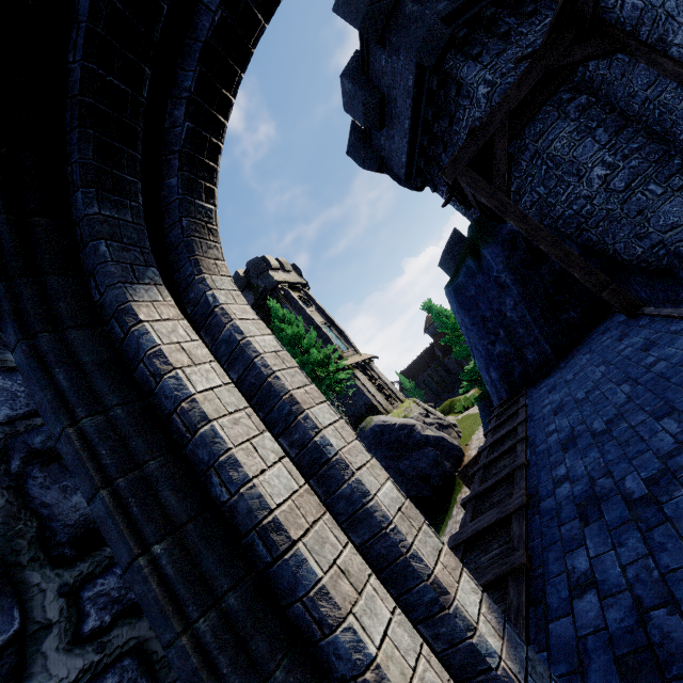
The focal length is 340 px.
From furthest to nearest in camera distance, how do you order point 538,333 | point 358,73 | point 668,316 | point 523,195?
point 358,73
point 523,195
point 538,333
point 668,316

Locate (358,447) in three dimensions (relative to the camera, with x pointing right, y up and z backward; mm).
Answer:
(64, -409, -1315)

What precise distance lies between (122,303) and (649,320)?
7.64 metres

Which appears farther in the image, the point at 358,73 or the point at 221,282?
the point at 358,73

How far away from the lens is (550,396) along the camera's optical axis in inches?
256

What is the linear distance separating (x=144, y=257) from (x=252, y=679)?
1314mm

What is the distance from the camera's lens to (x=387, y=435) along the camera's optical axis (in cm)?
2403

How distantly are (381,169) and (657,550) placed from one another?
15127 millimetres

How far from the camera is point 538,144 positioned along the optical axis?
884 cm

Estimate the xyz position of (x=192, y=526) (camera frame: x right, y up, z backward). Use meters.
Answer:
(-0.39, -0.49, -0.90)

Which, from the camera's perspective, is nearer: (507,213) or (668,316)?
(668,316)

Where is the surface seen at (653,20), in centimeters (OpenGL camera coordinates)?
(522, 536, -571)

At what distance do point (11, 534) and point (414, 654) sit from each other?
1.22 metres

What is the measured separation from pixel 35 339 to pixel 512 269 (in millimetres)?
9632

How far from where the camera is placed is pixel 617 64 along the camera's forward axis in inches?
278

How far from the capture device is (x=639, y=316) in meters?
6.52

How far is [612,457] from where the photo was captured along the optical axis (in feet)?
10.6

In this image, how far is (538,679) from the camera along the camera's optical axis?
105cm

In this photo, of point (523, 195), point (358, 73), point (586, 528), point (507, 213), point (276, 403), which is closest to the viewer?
point (276, 403)

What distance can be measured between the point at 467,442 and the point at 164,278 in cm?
2756

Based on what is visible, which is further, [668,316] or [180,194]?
[668,316]

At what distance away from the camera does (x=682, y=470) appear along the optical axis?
2.43 meters

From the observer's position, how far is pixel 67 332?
1070 millimetres
